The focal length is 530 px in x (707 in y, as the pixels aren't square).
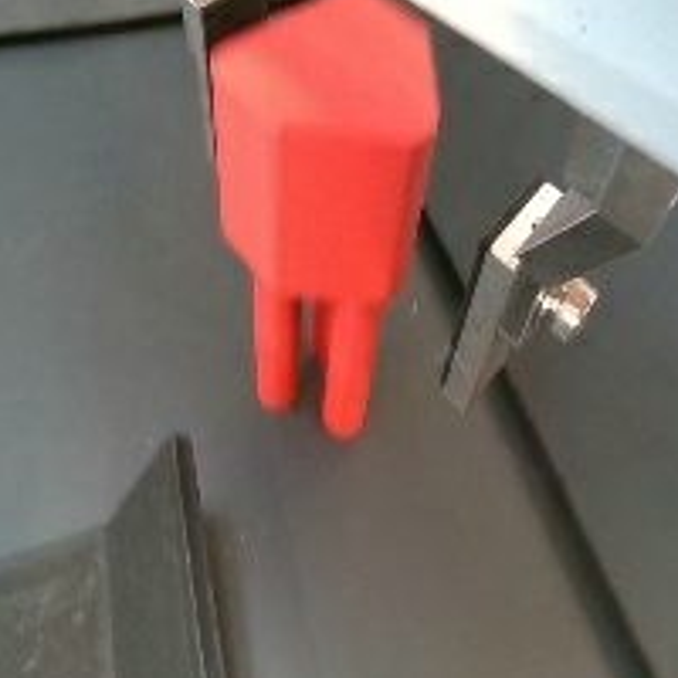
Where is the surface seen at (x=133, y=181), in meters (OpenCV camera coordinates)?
(-0.100, -0.058, 0.254)

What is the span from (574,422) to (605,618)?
0.048 m

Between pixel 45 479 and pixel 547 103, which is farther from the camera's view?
pixel 547 103

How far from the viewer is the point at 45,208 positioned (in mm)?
239

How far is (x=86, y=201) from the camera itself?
244mm

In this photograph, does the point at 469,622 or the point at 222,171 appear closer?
the point at 222,171

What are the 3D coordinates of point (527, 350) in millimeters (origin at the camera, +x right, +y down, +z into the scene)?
(69, 3, 201)

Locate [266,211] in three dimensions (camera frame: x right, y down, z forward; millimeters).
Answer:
(-18, -24, 131)

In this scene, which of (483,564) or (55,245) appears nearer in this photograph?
(483,564)

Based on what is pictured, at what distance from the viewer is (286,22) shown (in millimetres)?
138

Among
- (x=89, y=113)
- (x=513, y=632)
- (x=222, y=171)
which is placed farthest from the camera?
(x=89, y=113)

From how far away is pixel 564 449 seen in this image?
0.607 ft

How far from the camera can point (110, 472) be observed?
0.587 feet

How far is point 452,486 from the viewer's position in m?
0.191

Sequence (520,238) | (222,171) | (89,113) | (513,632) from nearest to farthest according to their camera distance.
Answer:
(520,238) → (222,171) → (513,632) → (89,113)

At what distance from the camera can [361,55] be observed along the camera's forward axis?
0.436 feet

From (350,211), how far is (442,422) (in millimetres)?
95

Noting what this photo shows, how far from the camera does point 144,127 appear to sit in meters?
0.276

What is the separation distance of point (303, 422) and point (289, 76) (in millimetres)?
101

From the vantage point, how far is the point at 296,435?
19.4 cm

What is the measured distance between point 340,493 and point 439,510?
0.113 feet

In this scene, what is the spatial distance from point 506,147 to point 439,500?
0.379ft
